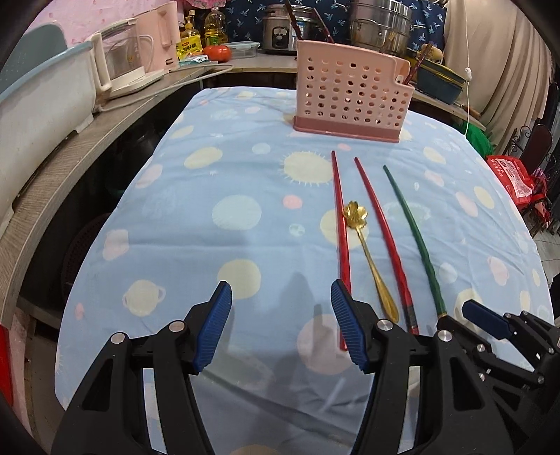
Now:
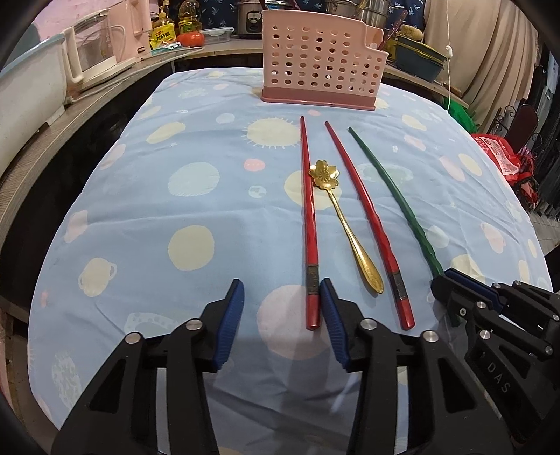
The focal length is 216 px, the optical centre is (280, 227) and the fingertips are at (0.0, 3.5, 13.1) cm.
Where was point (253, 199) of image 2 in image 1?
[293, 237]
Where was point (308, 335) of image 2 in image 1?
[339, 355]
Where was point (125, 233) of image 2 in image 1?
[172, 260]
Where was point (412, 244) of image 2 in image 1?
[425, 281]
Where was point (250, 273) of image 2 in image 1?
[291, 304]
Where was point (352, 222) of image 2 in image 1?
[377, 260]
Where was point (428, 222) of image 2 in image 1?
[440, 259]
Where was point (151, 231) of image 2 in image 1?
[199, 261]
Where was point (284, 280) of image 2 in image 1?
[319, 310]
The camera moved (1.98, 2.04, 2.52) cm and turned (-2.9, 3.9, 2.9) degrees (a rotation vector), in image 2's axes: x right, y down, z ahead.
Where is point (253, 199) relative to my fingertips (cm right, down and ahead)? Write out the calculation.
Match in image 1: (293, 237)
Lens distortion: small
With the camera's turn undone = (293, 237) rotated by (2.9, -3.9, -2.9) degrees = (278, 226)
Shift in y = 226 - 199 = 27 px
Pixels from centre = 226 - 227 = -1 px
Depth = (focal length * move down - pixels from centre * move ahead) / shift = (216 * 2.04 - (-1) * 2.52) / 27 = (440.64 - (-2.52)) / 27 = 443.16 / 27 = 16.4 cm
Right of the camera = (x - centre x) * depth / focal length = (253 - 280) * 16.4 / 216 = -2.0 cm
Down from the camera = (y - centre y) * depth / focal length = (199 - 227) * 16.4 / 216 = -2.1 cm
Offset = (right, down, depth) - fingertips = (-2.0, -2.1, 16.4) - (0.0, 3.5, 13.1) = (-2.0, -5.6, 3.3) cm
Between the fingers? no
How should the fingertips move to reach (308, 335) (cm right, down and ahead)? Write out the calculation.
Match in image 1: (339, 355)
Lens distortion: too large to triangulate
Estimated depth ≈ 11.1 cm
Right of the camera ≈ 1.6 cm
Down from the camera ≈ 6.1 cm
Offset = (right, down, depth) - fingertips = (1.6, 6.1, 11.1) - (0.0, 3.5, 13.1) = (1.6, 2.6, -2.0) cm
Between the fingers? no
